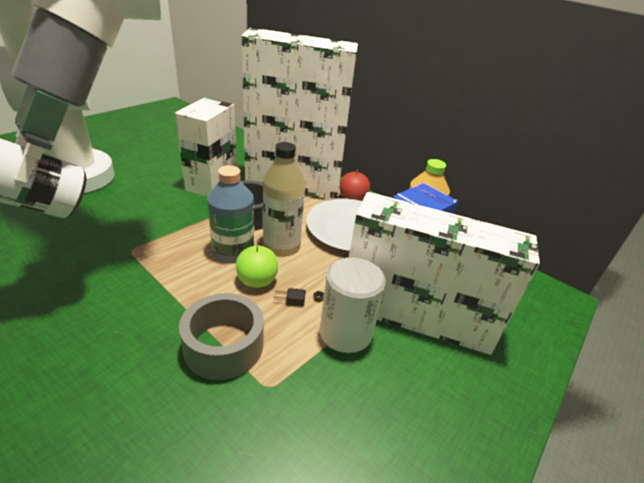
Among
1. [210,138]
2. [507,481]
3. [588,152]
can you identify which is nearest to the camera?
[507,481]

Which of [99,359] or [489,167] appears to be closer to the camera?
[99,359]

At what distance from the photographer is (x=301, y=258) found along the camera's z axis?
2.302ft

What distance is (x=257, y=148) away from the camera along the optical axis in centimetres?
80.2

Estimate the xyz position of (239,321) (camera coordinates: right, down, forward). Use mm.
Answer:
(-111, 108, 571)

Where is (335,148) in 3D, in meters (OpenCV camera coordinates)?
(0.026, -0.175, 0.785)

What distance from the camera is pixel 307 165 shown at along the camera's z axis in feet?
2.663

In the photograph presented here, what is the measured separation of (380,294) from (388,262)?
5.5 cm

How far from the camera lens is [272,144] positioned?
79.4 centimetres

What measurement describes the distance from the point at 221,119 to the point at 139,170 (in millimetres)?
234

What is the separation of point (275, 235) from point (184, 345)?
9.43 inches

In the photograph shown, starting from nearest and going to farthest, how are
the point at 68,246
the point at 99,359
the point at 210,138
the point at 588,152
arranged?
1. the point at 99,359
2. the point at 68,246
3. the point at 210,138
4. the point at 588,152

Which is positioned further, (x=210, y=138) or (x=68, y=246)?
(x=210, y=138)

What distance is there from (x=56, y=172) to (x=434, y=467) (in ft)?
1.740

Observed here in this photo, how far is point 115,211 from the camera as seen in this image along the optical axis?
0.762 metres

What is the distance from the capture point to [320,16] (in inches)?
44.94

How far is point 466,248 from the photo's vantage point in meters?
0.491

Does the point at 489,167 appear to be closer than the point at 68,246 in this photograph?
No

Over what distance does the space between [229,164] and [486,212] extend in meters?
0.653

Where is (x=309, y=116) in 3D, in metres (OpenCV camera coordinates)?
(-0.022, -0.224, 0.753)

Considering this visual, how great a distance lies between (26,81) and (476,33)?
0.840 meters

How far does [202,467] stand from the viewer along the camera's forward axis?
1.405 feet

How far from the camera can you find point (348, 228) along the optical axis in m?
0.778
